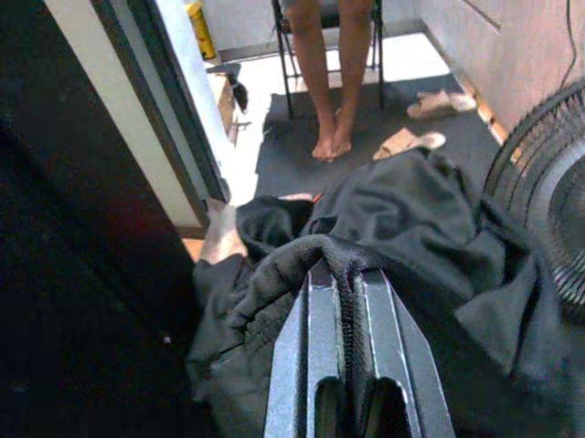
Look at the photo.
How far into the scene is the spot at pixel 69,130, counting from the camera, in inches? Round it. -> 10
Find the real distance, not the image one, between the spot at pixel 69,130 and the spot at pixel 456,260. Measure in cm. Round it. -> 30
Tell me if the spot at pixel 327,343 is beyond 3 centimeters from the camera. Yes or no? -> yes
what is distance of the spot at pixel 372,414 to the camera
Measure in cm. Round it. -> 6
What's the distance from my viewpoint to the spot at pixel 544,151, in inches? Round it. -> 17
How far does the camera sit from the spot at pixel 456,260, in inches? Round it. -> 12
